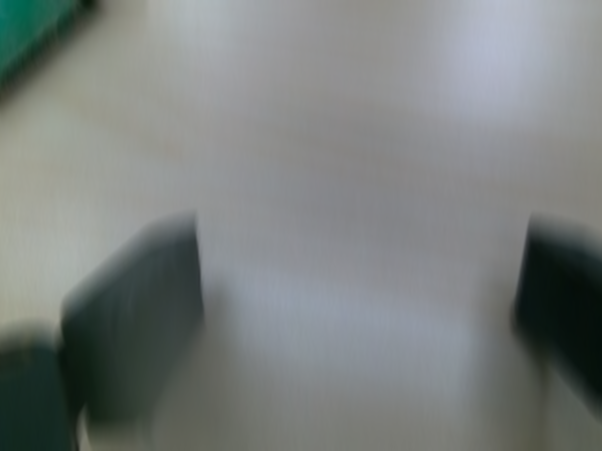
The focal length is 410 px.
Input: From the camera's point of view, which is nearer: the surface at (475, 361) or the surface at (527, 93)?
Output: the surface at (475, 361)
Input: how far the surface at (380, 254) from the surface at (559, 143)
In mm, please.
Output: approximately 72mm
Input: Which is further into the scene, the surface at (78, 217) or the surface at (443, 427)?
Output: the surface at (78, 217)
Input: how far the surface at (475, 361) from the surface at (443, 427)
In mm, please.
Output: approximately 17mm
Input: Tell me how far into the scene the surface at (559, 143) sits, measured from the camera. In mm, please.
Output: approximately 126mm
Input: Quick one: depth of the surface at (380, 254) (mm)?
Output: approximately 110mm
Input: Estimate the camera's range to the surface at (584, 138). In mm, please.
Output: approximately 127mm
